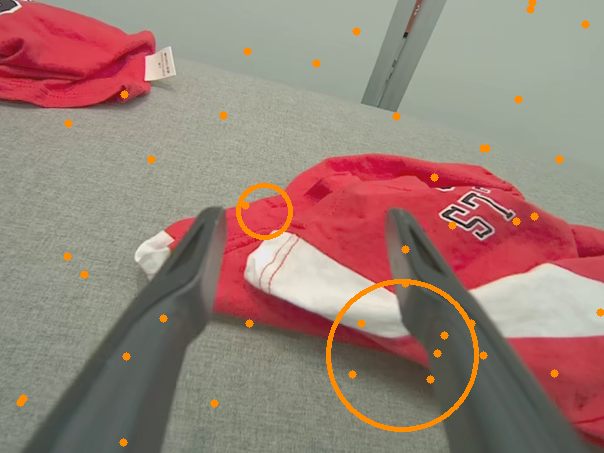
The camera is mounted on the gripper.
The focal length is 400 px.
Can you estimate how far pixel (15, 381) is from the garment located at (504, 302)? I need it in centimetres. 20.4cm.
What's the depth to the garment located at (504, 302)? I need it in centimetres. 17.4cm.
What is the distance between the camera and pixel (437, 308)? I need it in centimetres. 7.7cm.
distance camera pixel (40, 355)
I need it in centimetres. 16.3cm.
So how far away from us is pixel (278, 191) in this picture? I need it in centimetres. 27.2cm.
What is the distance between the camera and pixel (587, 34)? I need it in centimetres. 68.4cm.
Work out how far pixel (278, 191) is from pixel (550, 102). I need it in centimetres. 74.3cm.
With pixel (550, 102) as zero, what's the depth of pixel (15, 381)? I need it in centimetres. -61.2cm.
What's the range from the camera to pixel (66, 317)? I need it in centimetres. 17.6cm.
